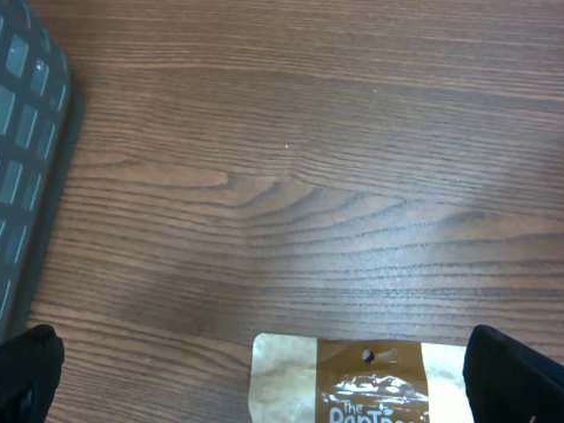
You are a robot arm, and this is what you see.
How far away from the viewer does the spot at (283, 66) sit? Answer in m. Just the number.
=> 0.306
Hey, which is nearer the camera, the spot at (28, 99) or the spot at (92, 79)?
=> spot at (28, 99)
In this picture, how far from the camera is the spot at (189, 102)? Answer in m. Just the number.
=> 0.304
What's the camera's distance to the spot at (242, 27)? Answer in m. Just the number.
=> 0.315
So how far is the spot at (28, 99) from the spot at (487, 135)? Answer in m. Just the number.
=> 0.311
